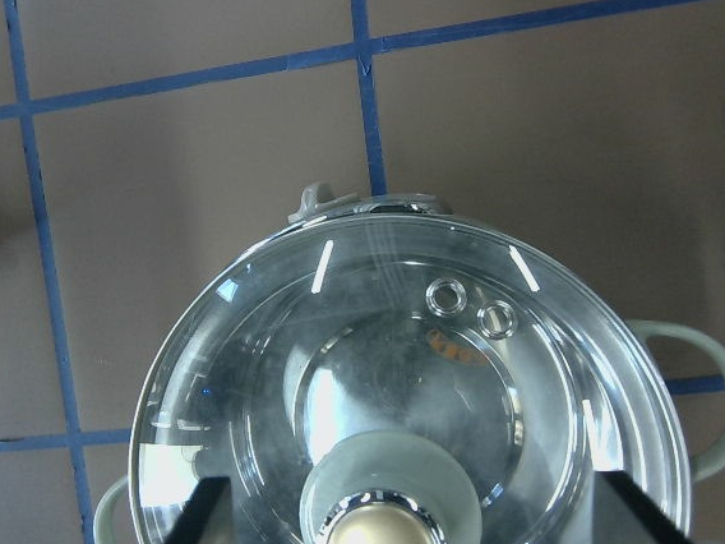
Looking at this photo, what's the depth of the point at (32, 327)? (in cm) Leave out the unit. 43.0
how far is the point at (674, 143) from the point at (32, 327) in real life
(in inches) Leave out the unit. 17.9
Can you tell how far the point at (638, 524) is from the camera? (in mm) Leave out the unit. 120
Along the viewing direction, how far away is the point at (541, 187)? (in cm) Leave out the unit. 37.3
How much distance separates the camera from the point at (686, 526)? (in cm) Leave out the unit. 24.2
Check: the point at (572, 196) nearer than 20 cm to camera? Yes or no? no
